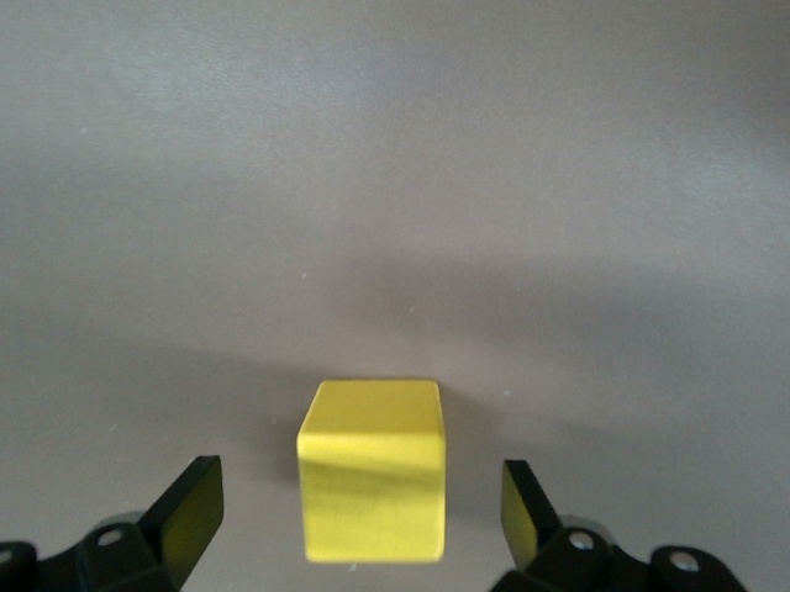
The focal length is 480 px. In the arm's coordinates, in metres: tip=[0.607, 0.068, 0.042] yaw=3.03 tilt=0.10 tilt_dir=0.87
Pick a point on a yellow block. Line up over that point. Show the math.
Yellow block: at (372, 468)
Spot straight below the gripper: (366, 471)
Error right in the picture ~ 0.003 m
Error up in the picture ~ 0.004 m
Picture right, in the arm's axes = (cos(yaw), sin(yaw)) = (cos(3.03), sin(3.03)) = (-0.994, 0.111)
Picture up, in the arm's axes = (-sin(yaw), cos(yaw)) = (-0.111, -0.994)
Move = error right * picture right + error up * picture up = 0.003 * (-0.994, 0.111) + 0.004 * (-0.111, -0.994) = (-0.003, -0.004) m
New position = tip + move = (0.607, 0.068) + (-0.003, -0.004) = (0.604, 0.064) m
Length of the move = sqrt((-0.003)**2 + (-0.004)**2) = 0.005 m
Lined up before the move (within 0.02 m)? 0.005 < 0.02, so yes
